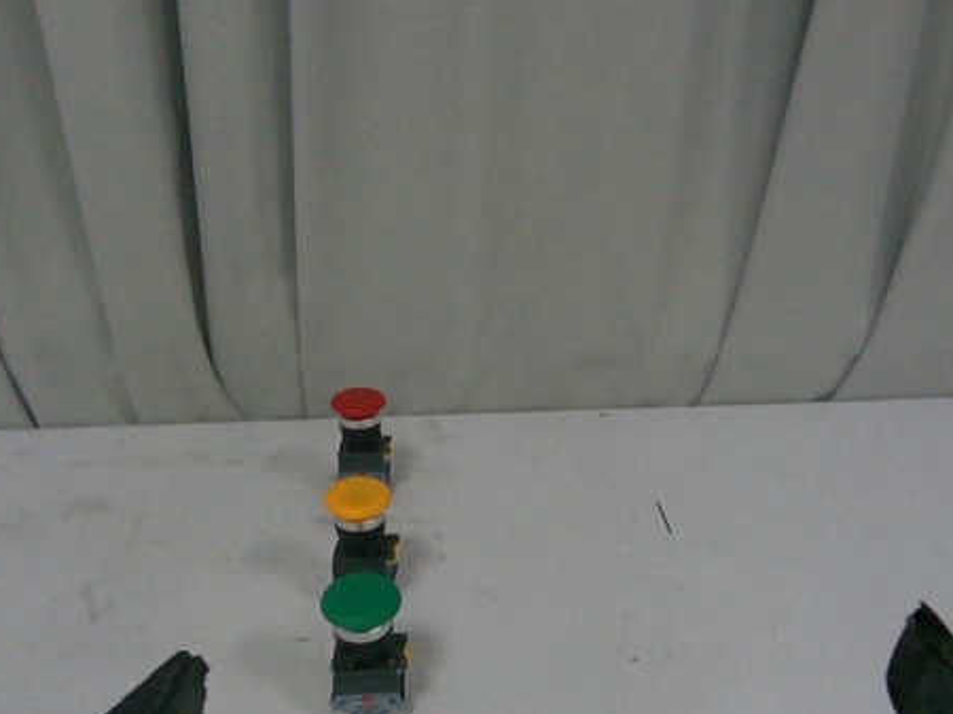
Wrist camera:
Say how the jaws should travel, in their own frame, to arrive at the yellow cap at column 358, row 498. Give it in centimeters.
6.0 cm left, 18.3 cm down and 32.4 cm forward
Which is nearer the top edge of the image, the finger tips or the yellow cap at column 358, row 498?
the yellow cap at column 358, row 498
